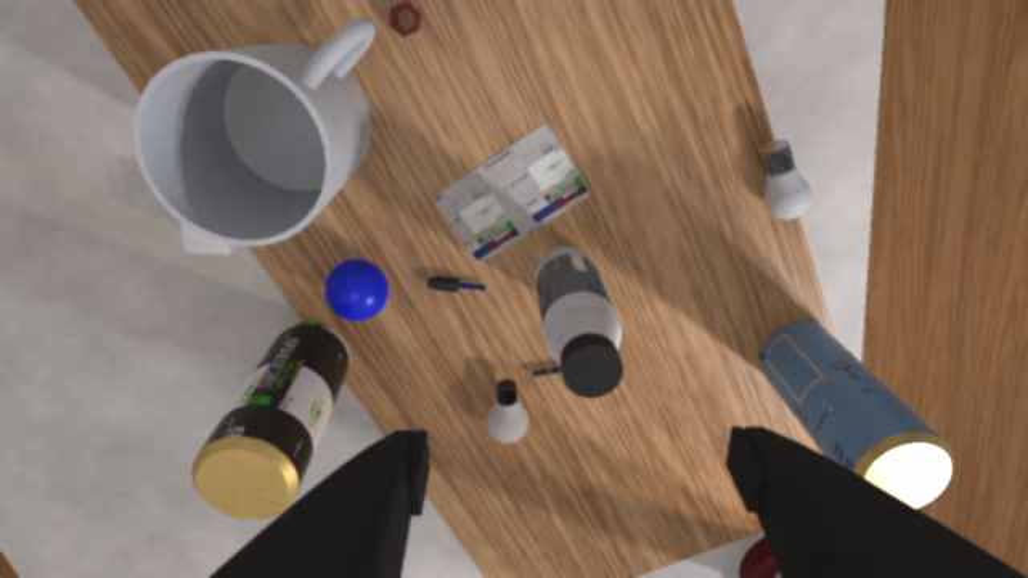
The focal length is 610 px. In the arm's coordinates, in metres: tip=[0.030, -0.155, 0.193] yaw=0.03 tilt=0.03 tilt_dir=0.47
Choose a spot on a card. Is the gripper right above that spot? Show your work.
Card: pixel (513, 193)
Spot straight below the gripper: (527, 184)
Error right in the picture ~ -0.008 m
Error up in the picture ~ -0.006 m
Picture right, in the arm's axes = (cos(yaw), sin(yaw)) = (cos(0.03), sin(0.03)) = (1.000, 0.030)
Picture up, in the arm's axes = (-sin(yaw), cos(yaw)) = (-0.030, 1.000)
Move = error right * picture right + error up * picture up = -0.008 * (1.000, 0.030) + (-0.006) * (-0.030, 1.000) = (-0.008, -0.006) m
Goal = tip + move = (0.030, -0.155) + (-0.008, -0.006) = (0.022, -0.161) m
Distance to move = sqrt((-0.008)**2 + (-0.006)**2) = 0.010 m
Lined up (within 0.02 m)? 0.010 < 0.02, so yes
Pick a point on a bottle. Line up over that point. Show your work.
Bottle: pixel (579, 321)
Spot straight below the gripper: (527, 184)
Error right in the picture ~ 0.023 m
Error up in the picture ~ -0.048 m
Picture right, in the arm's axes = (cos(yaw), sin(yaw)) = (cos(0.03), sin(0.03)) = (1.000, 0.030)
Picture up, in the arm's axes = (-sin(yaw), cos(yaw)) = (-0.030, 1.000)
Move = error right * picture right + error up * picture up = 0.023 * (1.000, 0.030) + (-0.048) * (-0.030, 1.000) = (0.024, -0.047) m
Goal = tip + move = (0.030, -0.155) + (0.024, -0.047) = (0.054, -0.202) m
Distance to move = sqrt(0.024**2 + (-0.047)**2) = 0.053 m
Lined up before moving (within 0.02 m)? 0.053 >= 0.02, so no
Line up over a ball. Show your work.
Ball: pixel (355, 289)
Spot straight below the gripper: (527, 184)
Error right in the picture ~ -0.106 m
Error up in the picture ~ -0.054 m
Picture right, in the arm's axes = (cos(yaw), sin(yaw)) = (cos(0.03), sin(0.03)) = (1.000, 0.030)
Picture up, in the arm's axes = (-sin(yaw), cos(yaw)) = (-0.030, 1.000)
Move = error right * picture right + error up * picture up = -0.106 * (1.000, 0.030) + (-0.054) * (-0.030, 1.000) = (-0.104, -0.057) m
Goal = tip + move = (0.030, -0.155) + (-0.104, -0.057) = (-0.074, -0.212) m
Distance to move = sqrt((-0.104)**2 + (-0.057)**2) = 0.119 m
Lined up before moving (within 0.02 m)? 0.119 >= 0.02, so no
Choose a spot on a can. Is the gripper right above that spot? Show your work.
Can: pixel (273, 424)
Spot straight below the gripper: (527, 184)
Error right in the picture ~ -0.136 m
Error up in the picture ~ -0.096 m
Picture right, in the arm's axes = (cos(yaw), sin(yaw)) = (cos(0.03), sin(0.03)) = (1.000, 0.030)
Picture up, in the arm's axes = (-sin(yaw), cos(yaw)) = (-0.030, 1.000)
Move = error right * picture right + error up * picture up = -0.136 * (1.000, 0.030) + (-0.096) * (-0.030, 1.000) = (-0.133, -0.100) m
Goal = tip + move = (0.030, -0.155) + (-0.133, -0.100) = (-0.103, -0.255) m
Distance to move = sqrt((-0.133)**2 + (-0.100)**2) = 0.166 m
Lined up (within 0.02 m)? 0.166 >= 0.02, so no
